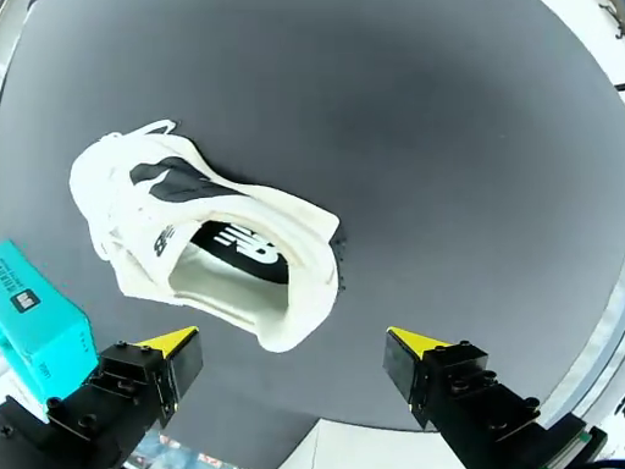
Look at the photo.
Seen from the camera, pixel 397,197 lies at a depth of 21.3 centimeters.
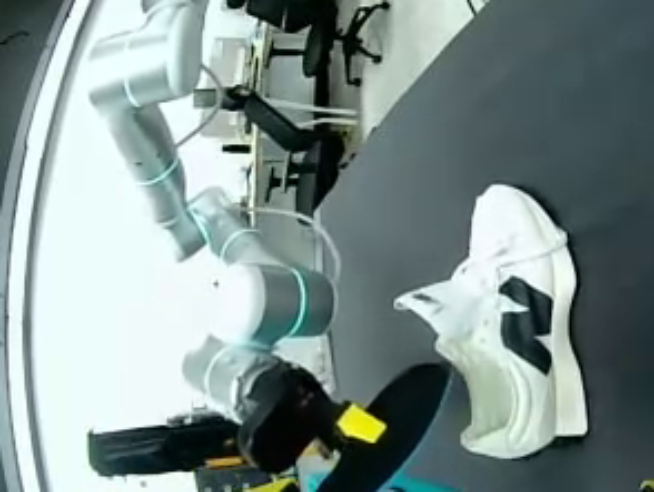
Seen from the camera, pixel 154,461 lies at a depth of 217.6 centimeters.
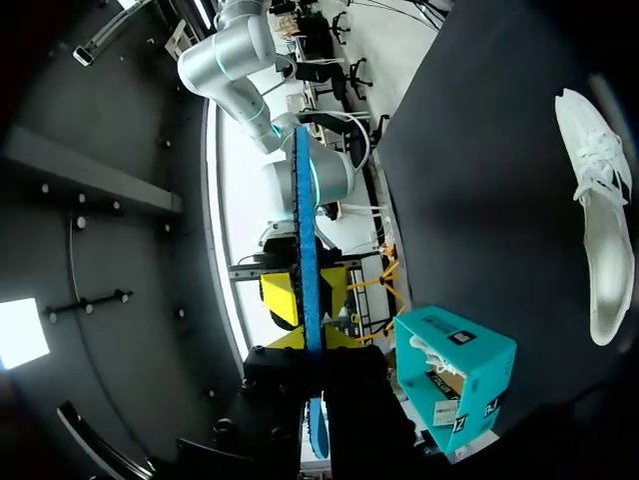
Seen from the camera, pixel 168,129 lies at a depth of 258.5 centimeters.
